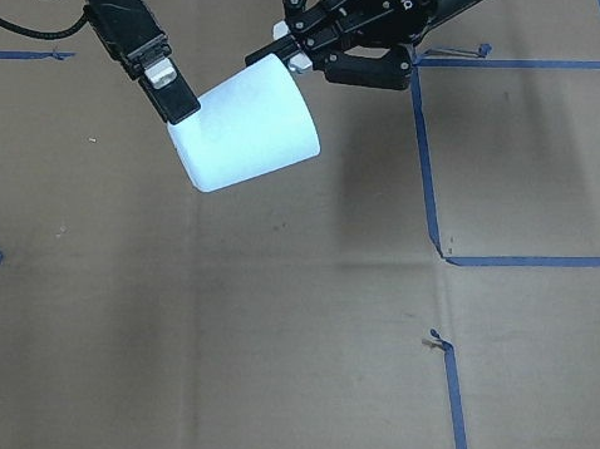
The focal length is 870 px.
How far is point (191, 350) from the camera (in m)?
0.805
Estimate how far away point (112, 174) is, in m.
0.897
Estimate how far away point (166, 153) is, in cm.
90.7
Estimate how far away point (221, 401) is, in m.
0.786
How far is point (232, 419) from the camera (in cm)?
77.7
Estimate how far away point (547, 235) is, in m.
0.883
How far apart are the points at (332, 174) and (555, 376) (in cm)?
28.7
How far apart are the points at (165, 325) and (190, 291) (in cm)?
3.9
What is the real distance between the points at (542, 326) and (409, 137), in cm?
23.4
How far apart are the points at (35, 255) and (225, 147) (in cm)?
36.4
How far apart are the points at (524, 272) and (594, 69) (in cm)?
27.2
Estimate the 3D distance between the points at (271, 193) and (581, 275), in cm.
31.7
